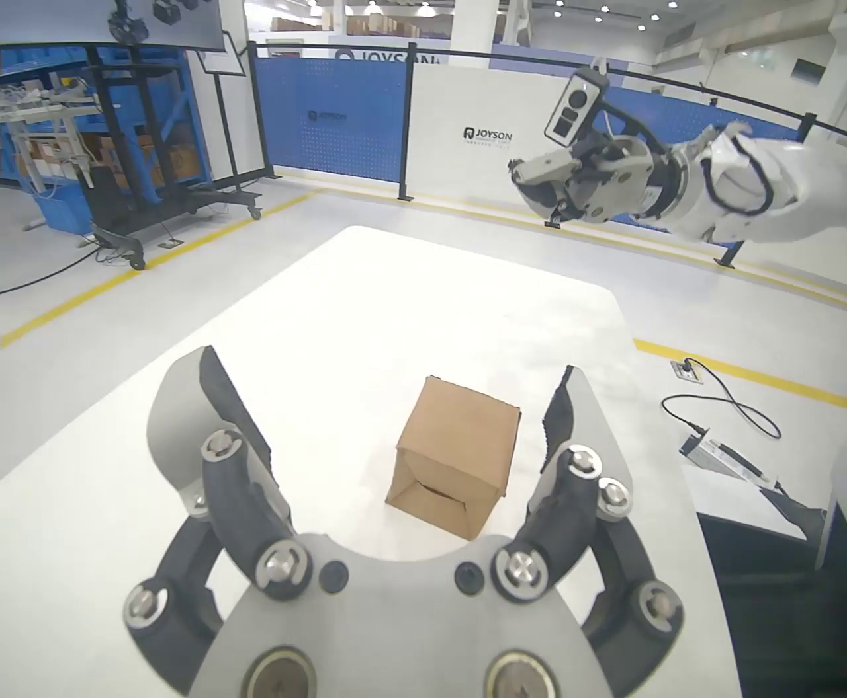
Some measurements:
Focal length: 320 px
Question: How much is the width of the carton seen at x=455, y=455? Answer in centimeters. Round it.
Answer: about 8 centimeters

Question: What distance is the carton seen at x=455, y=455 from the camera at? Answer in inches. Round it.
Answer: about 8 inches

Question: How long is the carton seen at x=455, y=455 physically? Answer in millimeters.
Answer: about 113 millimeters

